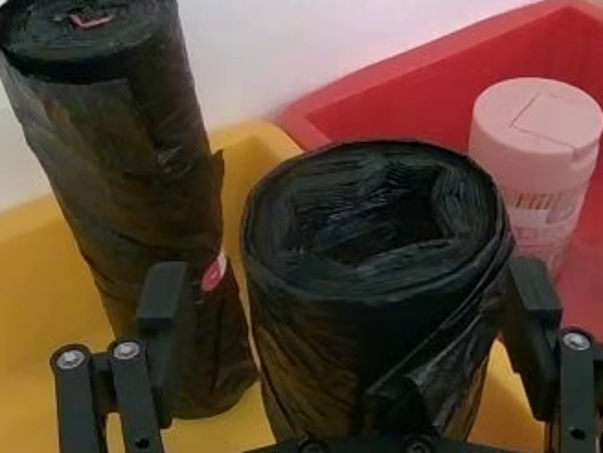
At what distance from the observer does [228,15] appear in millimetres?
274

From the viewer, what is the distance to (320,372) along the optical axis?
141 mm

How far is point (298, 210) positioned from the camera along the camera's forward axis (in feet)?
0.484

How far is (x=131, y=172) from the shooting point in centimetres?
19.1

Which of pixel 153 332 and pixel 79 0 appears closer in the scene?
pixel 153 332

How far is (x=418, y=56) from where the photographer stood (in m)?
0.341

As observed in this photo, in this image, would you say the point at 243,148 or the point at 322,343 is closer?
the point at 322,343

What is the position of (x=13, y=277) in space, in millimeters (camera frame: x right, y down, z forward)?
(-110, 19, 281)

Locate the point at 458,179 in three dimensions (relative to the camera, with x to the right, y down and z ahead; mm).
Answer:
(32, -10, 146)

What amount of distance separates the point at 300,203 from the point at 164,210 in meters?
0.068

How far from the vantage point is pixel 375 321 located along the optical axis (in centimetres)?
11.4

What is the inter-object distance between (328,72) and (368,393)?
8.10 inches

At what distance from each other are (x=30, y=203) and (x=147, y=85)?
0.408ft

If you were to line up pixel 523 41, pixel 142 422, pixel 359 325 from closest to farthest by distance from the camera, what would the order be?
pixel 359 325
pixel 142 422
pixel 523 41

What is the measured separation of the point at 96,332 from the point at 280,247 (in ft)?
0.664

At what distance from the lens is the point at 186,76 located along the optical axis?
0.193 m

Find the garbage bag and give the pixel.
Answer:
[374, 249]

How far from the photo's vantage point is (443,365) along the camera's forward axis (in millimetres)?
141
